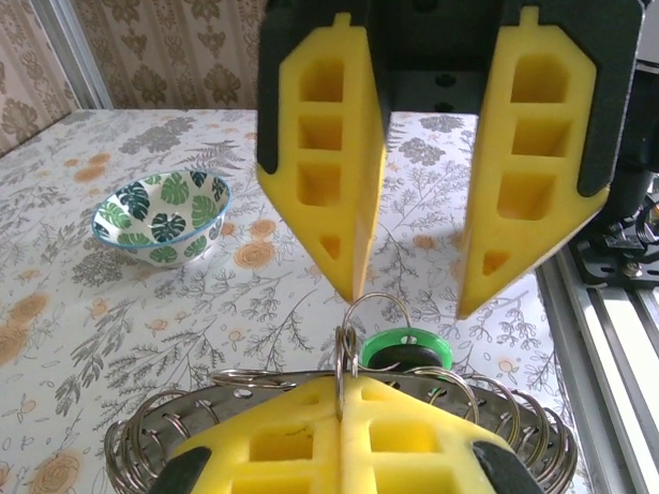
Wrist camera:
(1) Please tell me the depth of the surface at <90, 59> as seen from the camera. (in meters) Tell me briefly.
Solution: 0.735 m from the camera.
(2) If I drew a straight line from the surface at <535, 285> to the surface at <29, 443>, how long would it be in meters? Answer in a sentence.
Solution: I get 0.388 m.
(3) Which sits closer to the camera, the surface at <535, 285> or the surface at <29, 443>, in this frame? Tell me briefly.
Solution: Closer: the surface at <29, 443>
